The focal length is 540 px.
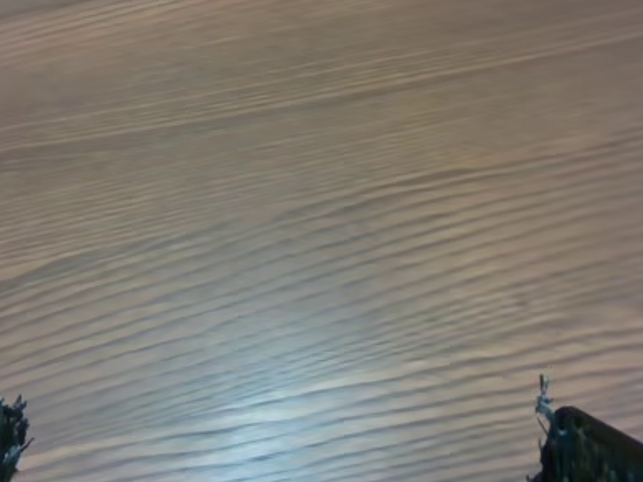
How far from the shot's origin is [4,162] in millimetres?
375

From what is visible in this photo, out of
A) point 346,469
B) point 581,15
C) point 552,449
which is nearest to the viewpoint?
point 552,449

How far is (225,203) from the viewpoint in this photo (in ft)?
1.19

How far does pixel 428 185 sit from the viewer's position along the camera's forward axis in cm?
37.3

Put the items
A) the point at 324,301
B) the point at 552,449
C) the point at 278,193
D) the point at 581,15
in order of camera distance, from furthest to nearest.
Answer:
the point at 581,15 → the point at 278,193 → the point at 324,301 → the point at 552,449

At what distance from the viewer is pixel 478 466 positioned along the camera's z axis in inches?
11.40

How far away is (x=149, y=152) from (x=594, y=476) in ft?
1.17

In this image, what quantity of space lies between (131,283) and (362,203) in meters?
0.16

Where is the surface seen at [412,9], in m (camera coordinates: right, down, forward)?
(0.076, -0.197, 0.457)

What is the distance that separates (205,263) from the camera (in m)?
0.34

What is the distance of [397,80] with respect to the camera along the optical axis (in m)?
0.42

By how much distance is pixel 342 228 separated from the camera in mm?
356

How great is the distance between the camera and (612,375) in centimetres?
31.5

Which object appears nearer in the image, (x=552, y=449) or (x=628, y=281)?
(x=552, y=449)

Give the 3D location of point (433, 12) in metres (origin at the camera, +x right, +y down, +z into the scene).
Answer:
(0.094, -0.193, 0.455)

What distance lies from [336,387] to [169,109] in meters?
0.24

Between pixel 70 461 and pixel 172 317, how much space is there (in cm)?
9.5

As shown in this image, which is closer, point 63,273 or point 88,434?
point 88,434

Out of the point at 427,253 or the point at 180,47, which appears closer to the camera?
the point at 427,253

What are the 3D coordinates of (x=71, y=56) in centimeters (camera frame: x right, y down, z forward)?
(-20.6, -15.2, 42.7)

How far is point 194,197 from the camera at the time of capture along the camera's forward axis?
0.36 m

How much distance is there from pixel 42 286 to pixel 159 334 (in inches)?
3.39

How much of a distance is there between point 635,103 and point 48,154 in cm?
43.6
